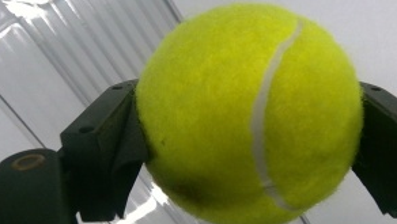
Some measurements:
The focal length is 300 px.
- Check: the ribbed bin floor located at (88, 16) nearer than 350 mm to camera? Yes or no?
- Yes.
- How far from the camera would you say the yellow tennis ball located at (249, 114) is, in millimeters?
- 74 mm.
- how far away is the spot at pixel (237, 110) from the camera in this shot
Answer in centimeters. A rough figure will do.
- 7 cm.
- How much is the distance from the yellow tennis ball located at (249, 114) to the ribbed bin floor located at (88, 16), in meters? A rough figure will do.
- 0.18 m.
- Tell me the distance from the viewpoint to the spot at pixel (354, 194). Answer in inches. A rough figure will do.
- 10 in.
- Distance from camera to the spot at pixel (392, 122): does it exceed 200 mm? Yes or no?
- No.
